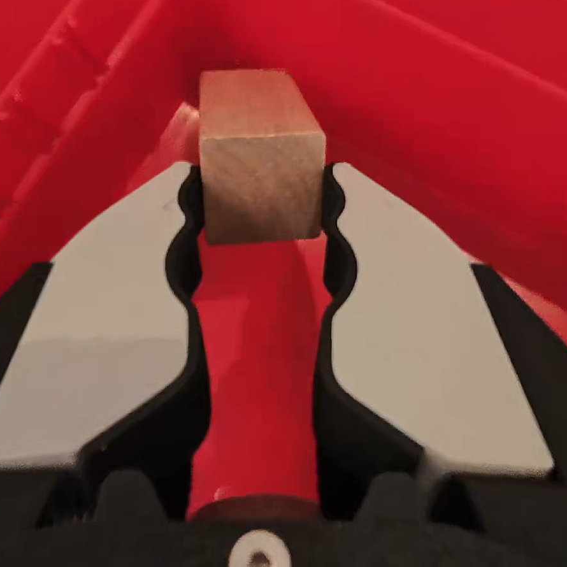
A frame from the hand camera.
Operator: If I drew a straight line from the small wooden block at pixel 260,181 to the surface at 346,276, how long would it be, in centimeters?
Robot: About 3.5 cm.
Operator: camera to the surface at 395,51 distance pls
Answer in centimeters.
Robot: The depth is 13.3 cm.
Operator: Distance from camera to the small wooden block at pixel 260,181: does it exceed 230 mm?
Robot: no
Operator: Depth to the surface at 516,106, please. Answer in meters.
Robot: Roughly 0.130 m.
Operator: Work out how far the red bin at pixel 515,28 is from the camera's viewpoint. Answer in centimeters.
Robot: Estimated at 10.8 cm.
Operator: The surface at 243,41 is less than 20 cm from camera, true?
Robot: yes
